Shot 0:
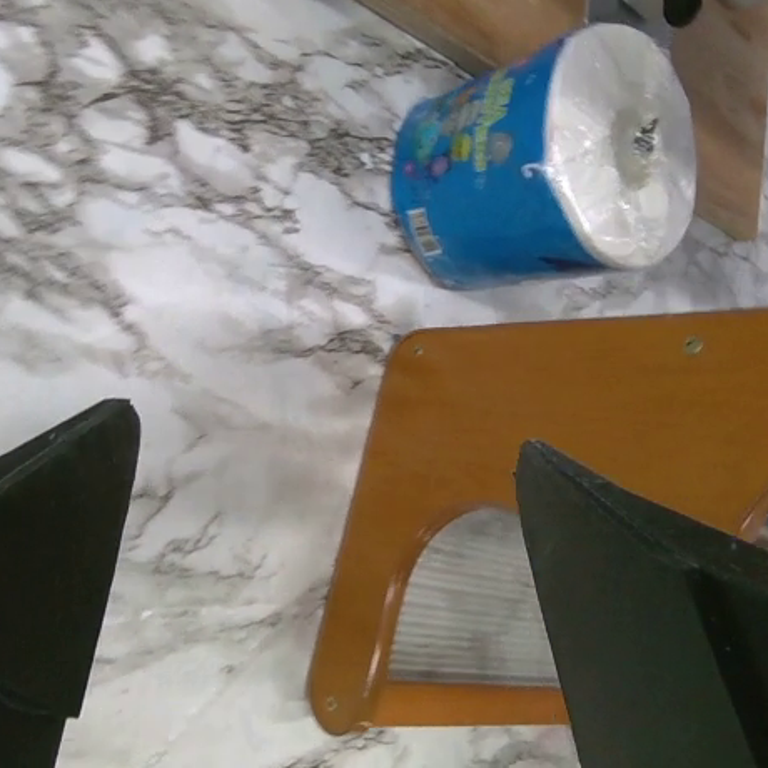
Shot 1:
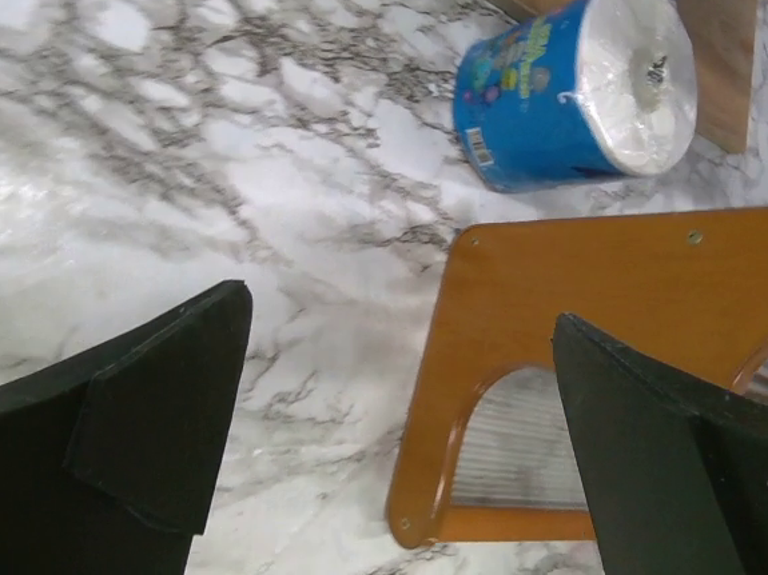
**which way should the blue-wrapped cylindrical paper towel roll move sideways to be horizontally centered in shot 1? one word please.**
left

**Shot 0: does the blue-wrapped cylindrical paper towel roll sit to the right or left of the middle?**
right

